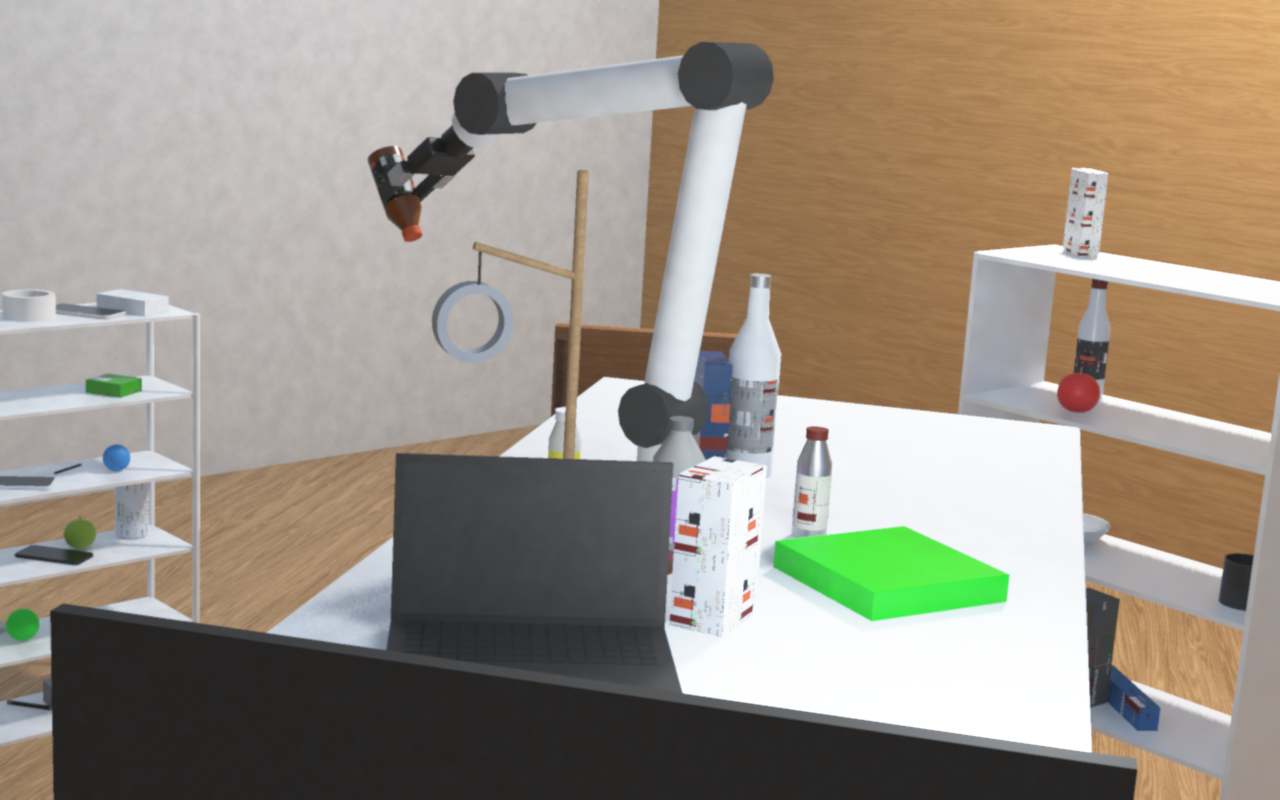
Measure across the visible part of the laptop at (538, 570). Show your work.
Physical span ~ 30.0 cm
Endpoints: (392, 563), (667, 577)
Span in pixels = sqrt((667 - 392)**2 + (577 - 563)**2) = 275 px
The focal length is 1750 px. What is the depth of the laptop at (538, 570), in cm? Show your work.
Distance = focal length * physical span / span in pixels = 1750 * 30.0 / 275 = 190.9 cm
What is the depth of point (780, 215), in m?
6.125
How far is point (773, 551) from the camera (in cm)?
226.7
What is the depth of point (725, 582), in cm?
193.2
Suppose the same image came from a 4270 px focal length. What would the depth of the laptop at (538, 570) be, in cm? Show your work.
Distance = focal length * physical span / span in pixels = 4270 * 30.0 / 275 = 465.8 cm
